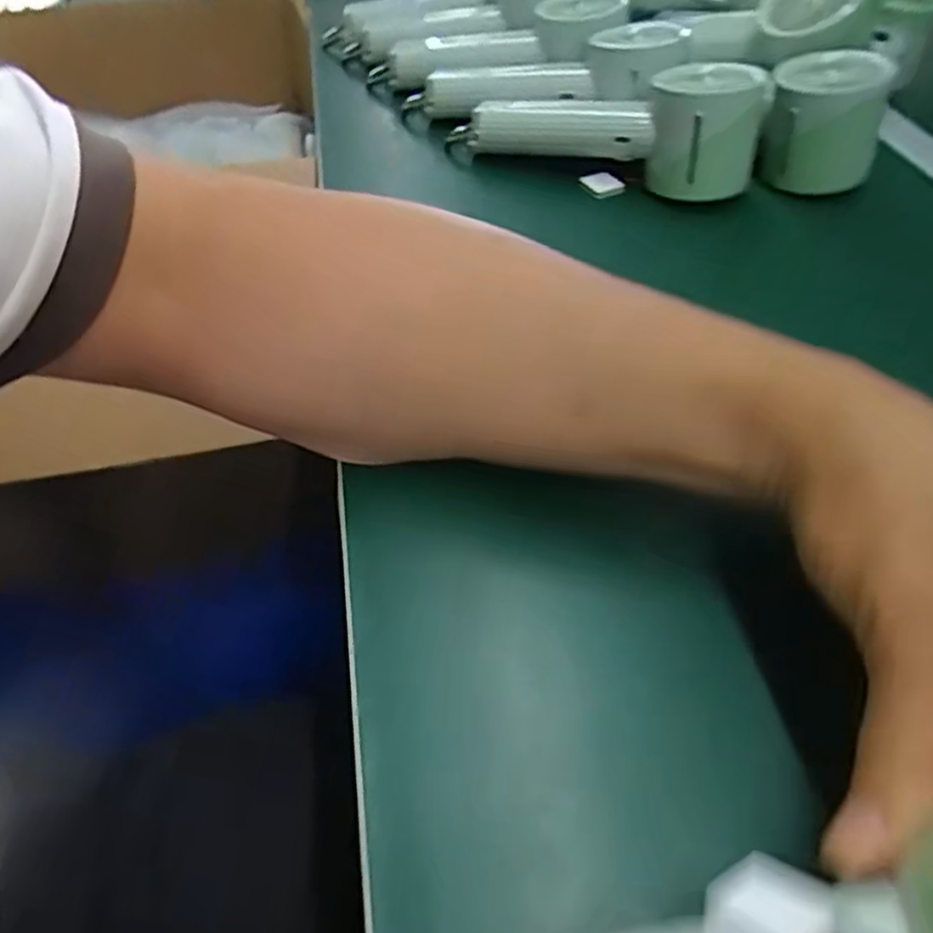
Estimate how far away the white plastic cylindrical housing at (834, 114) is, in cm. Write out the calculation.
Opposite edges: (829, 50), (828, 195)
Physical size ~ 8.7 cm
Size in the image = sqrt((829 - 828)**2 + (195 - 50)**2) = 145 px
Focal length ~ 680 px
Distance = focal length * physical size / size in the image = 680 * 8.7 / 145 = 40.8 cm
